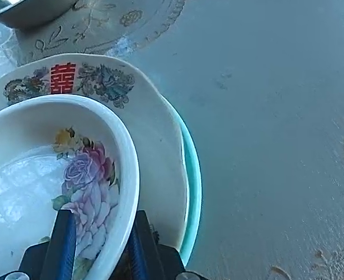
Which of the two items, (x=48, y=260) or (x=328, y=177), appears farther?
(x=328, y=177)

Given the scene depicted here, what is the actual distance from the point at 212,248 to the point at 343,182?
0.08 metres

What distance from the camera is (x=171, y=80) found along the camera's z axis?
0.22m

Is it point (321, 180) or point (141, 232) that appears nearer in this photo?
point (141, 232)

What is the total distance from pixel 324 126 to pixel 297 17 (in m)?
0.10

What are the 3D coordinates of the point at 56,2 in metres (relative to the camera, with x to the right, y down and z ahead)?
(-0.114, -0.143, 0.291)

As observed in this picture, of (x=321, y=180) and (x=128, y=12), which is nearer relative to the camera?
(x=321, y=180)

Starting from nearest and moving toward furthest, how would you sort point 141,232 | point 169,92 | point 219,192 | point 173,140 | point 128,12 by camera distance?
point 141,232 → point 173,140 → point 219,192 → point 169,92 → point 128,12

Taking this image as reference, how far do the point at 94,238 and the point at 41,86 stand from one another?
11.9 cm

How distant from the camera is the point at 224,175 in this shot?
0.570 feet

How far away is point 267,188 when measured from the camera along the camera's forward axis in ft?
0.54

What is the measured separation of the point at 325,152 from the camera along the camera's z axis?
0.536 ft

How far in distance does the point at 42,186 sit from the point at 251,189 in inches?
4.50

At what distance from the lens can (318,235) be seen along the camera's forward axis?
0.14 metres

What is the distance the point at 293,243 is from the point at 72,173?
0.12m

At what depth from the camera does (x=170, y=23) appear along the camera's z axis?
0.25 metres

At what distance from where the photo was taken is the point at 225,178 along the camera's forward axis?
17.3 cm

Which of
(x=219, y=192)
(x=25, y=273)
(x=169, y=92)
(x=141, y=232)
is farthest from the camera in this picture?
(x=169, y=92)

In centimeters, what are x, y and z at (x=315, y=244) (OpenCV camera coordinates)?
(7.4, 5.0, 14.1)

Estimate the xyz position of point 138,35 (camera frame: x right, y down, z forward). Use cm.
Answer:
(-2.5, -8.6, 25.4)

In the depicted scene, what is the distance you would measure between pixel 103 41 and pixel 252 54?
13.1 centimetres

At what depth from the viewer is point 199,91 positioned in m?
0.21

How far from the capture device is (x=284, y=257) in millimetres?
143
